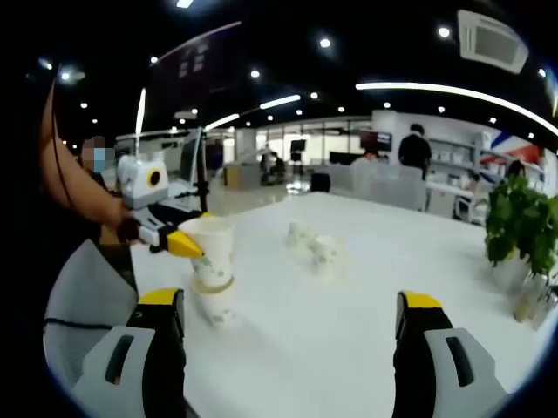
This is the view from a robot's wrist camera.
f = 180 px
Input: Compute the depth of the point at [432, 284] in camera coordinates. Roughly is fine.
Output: Depth: 32 centimetres.
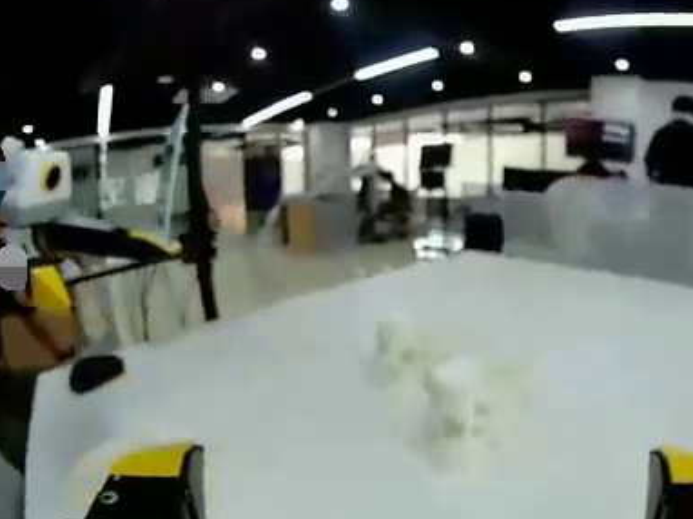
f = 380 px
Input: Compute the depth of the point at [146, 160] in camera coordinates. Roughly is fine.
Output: Depth: 569 centimetres.
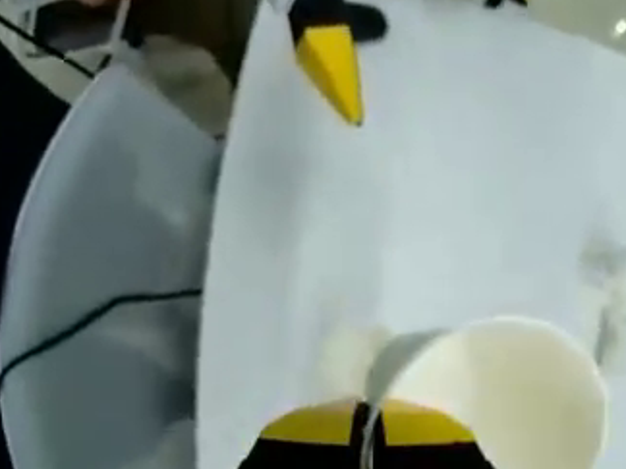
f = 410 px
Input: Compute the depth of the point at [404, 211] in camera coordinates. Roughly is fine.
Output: Depth: 42 centimetres.
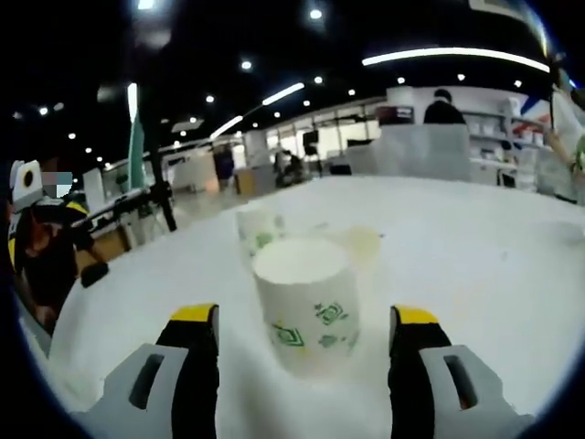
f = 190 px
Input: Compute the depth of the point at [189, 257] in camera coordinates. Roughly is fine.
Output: Depth: 31 centimetres.
